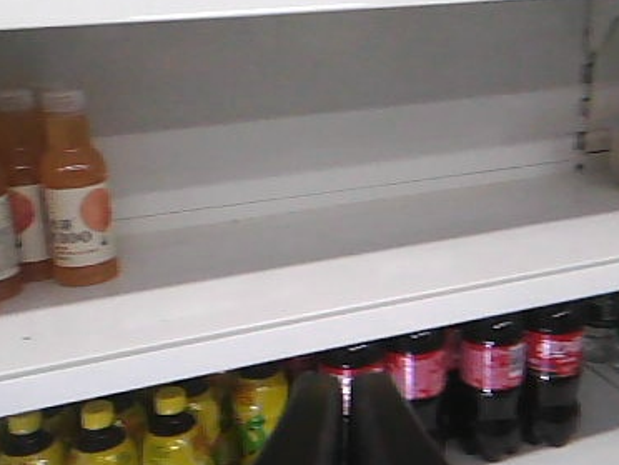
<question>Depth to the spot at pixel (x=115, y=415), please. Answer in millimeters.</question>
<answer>Approximately 796 millimeters.</answer>
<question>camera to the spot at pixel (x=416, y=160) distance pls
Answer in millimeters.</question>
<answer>Approximately 1116 millimeters.</answer>
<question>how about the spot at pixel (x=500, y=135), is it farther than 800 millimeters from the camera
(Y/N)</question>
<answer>Y.</answer>
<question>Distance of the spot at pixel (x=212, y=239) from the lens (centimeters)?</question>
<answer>Approximately 97.3 centimeters.</answer>
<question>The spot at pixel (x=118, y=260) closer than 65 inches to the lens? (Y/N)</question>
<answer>Y.</answer>
